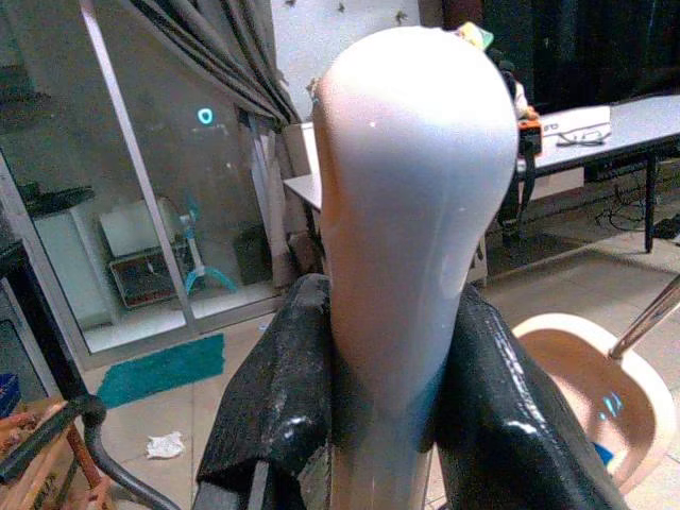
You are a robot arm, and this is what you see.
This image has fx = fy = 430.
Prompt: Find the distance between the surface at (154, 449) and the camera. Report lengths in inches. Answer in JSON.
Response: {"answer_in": 47.4}

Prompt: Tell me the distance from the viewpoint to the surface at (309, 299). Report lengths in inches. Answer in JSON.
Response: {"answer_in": 3.0}

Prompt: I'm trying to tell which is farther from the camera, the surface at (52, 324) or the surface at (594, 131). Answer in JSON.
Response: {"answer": "surface at (52, 324)"}

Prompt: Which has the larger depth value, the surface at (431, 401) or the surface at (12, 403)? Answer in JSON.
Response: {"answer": "surface at (12, 403)"}

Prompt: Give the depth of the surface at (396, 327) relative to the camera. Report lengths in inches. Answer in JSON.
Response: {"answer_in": 2.4}

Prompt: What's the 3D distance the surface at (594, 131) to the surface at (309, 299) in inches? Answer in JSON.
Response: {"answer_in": 50.6}

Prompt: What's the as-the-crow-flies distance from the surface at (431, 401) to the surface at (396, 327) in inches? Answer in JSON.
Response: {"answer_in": 0.7}

